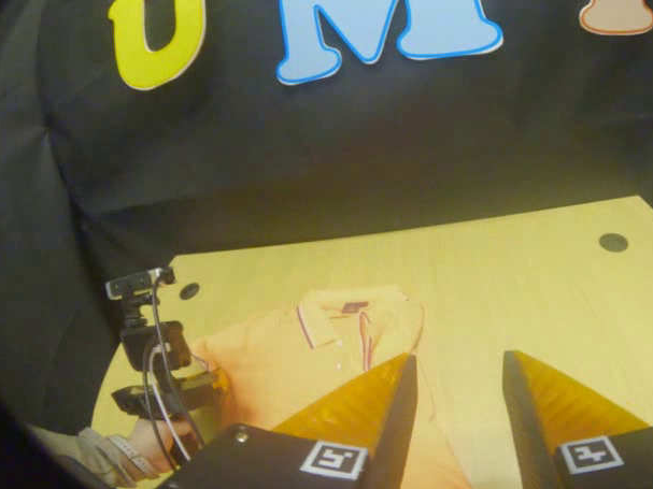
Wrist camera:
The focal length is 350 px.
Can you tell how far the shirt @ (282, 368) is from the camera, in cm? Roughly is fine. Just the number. 51
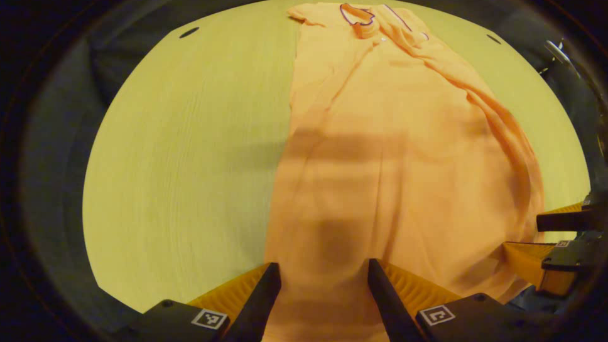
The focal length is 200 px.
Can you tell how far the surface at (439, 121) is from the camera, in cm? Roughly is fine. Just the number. 16
